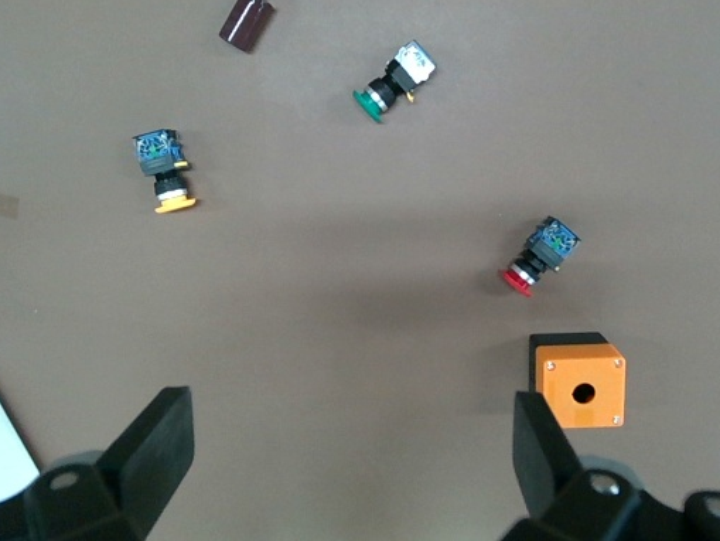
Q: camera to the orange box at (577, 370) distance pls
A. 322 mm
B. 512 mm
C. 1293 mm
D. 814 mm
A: B
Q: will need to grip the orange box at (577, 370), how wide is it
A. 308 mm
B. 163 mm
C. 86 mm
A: C
